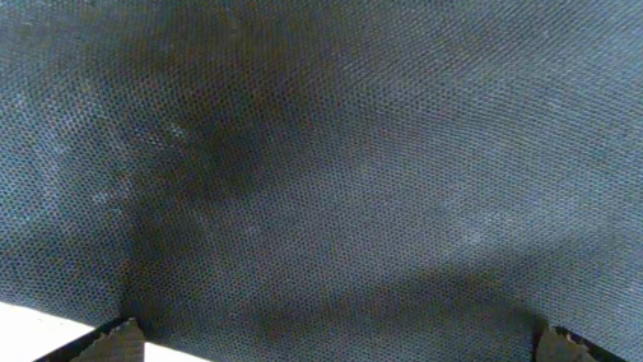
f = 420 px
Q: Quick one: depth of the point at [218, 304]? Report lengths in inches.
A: 3.9 in
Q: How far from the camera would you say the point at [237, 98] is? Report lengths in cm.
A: 9.4 cm
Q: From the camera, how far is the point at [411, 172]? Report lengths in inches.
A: 3.9 in
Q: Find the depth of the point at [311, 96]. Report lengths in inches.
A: 3.8 in
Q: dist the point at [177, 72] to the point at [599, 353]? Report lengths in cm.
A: 10.2 cm
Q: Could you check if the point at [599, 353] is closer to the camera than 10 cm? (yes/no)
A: yes
